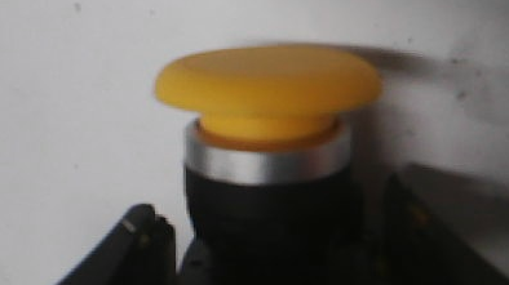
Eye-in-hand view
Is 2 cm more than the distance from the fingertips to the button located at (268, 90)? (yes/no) no
